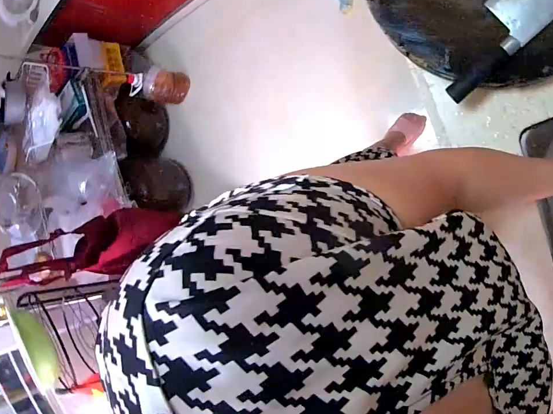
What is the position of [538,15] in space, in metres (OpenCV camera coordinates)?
(0.330, -0.247, 0.313)

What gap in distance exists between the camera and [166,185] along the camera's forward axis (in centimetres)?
159.1

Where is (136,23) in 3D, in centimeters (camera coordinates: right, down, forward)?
(-73.7, -84.1, 146.8)

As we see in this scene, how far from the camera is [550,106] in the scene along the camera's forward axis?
36.4 centimetres

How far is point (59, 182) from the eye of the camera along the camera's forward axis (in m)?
1.070

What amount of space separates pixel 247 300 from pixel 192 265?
0.076 feet

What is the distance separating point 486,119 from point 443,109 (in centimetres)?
6.5

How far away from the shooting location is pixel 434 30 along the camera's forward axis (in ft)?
1.300

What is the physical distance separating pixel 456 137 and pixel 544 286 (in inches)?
10.38

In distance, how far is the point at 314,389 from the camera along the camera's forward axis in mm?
128

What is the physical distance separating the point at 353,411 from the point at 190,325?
73 mm

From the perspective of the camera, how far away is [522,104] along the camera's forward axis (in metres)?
0.387

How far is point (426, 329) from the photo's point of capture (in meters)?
0.156

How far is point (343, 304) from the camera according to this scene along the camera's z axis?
13.8 cm

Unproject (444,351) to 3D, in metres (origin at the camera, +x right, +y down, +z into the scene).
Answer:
(0.081, 0.078, 0.157)

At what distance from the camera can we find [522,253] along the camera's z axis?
395 mm
